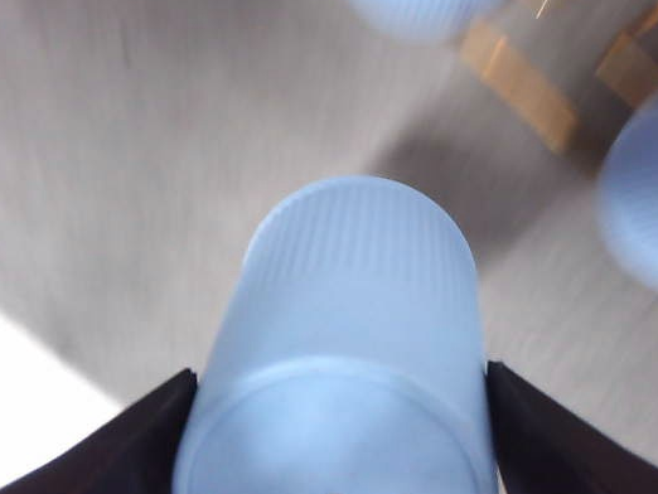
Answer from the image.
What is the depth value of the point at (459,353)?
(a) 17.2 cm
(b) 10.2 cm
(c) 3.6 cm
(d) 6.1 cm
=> b
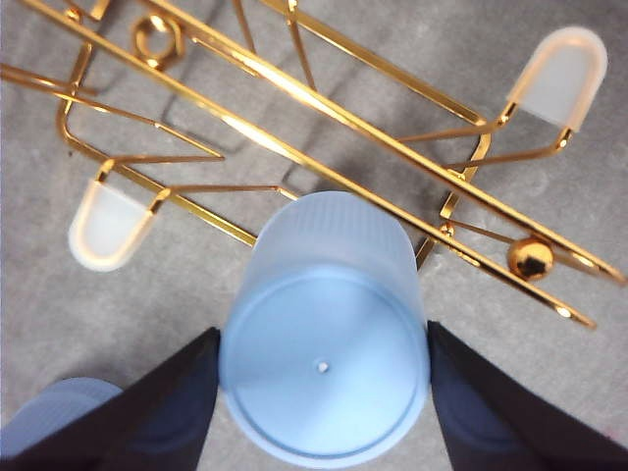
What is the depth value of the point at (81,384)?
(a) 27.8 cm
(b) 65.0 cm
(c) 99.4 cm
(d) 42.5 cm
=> a
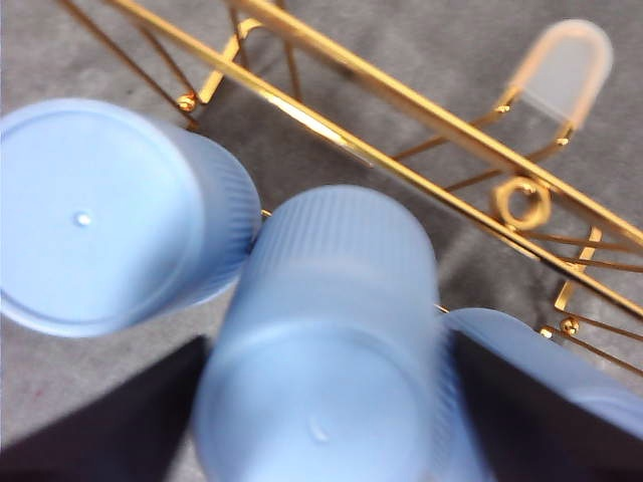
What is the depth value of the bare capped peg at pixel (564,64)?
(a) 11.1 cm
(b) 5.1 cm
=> a
